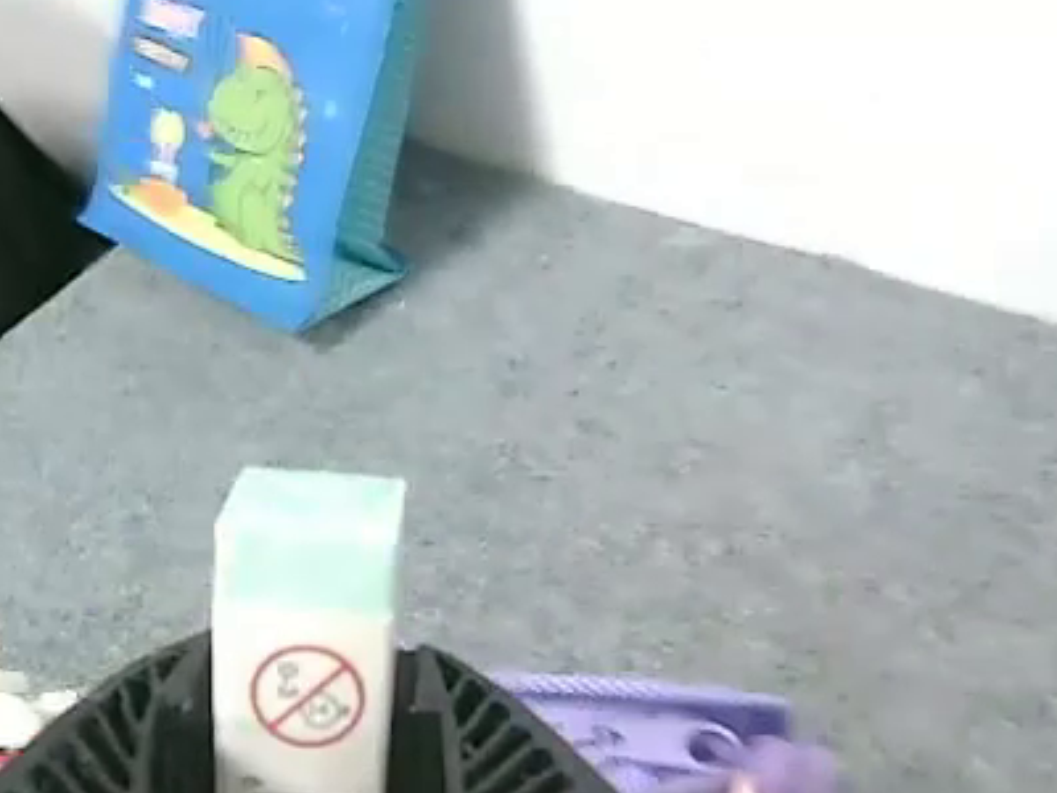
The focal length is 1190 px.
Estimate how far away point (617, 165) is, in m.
0.592
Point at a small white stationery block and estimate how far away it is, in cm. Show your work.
Location: (302, 773)
Opposite edges: (214, 767), (385, 777)
Span in the image = sqrt((385 - 214)^2 + (777 - 767)^2) = 171 px
True span ≈ 1.8 cm
Distance from the camera = focal length * true span / span in the image = 1190 * 1.8 / 171 = 12.5 cm
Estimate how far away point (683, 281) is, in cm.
59.1
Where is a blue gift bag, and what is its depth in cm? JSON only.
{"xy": [270, 88], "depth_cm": 61.9}
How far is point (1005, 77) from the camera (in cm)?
43.4
